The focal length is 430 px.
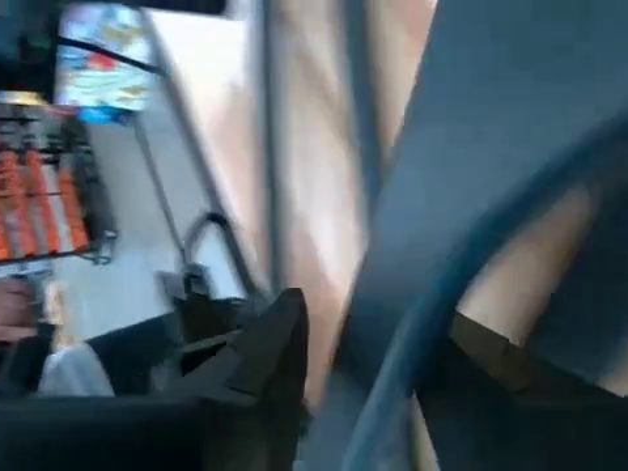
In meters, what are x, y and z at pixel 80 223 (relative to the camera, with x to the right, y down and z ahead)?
(-1.784, -0.095, 3.238)

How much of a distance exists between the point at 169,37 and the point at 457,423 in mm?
248

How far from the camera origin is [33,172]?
10.268ft

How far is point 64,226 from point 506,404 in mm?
3659

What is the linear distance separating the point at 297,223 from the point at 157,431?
0.453 feet

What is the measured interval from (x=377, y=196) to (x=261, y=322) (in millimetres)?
70

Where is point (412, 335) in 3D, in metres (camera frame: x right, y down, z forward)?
(0.020, 0.021, 0.087)

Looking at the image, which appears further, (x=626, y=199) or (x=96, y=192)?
(x=96, y=192)

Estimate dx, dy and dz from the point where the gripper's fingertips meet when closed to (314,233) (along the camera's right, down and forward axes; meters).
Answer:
(-0.011, -0.019, 0.055)

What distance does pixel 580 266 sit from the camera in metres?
0.093

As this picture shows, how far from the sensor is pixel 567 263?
95 millimetres

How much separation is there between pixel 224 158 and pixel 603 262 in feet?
0.554

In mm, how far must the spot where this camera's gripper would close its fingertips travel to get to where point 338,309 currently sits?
52

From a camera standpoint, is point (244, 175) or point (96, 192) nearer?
point (244, 175)

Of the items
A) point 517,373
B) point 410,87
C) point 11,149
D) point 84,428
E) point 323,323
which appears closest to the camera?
point 84,428

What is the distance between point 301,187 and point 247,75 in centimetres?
6.0

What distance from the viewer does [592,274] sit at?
0.091 meters

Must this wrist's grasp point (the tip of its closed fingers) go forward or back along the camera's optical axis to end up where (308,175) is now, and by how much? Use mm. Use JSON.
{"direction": "forward", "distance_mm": 53}

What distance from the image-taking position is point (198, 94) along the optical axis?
22.4 centimetres

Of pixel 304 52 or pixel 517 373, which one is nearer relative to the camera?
pixel 517 373

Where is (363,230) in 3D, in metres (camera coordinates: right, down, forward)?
(0.017, -0.002, 0.145)

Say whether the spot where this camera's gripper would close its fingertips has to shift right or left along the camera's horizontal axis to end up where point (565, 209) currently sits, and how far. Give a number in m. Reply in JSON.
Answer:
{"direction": "right", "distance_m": 0.045}

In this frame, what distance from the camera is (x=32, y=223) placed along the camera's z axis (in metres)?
3.079

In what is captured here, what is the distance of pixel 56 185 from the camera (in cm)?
319.5

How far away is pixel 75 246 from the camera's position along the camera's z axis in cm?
319.4

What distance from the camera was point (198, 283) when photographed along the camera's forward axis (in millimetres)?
214

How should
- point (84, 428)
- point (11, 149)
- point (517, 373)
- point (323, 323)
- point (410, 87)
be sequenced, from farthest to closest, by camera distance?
1. point (11, 149)
2. point (323, 323)
3. point (410, 87)
4. point (517, 373)
5. point (84, 428)
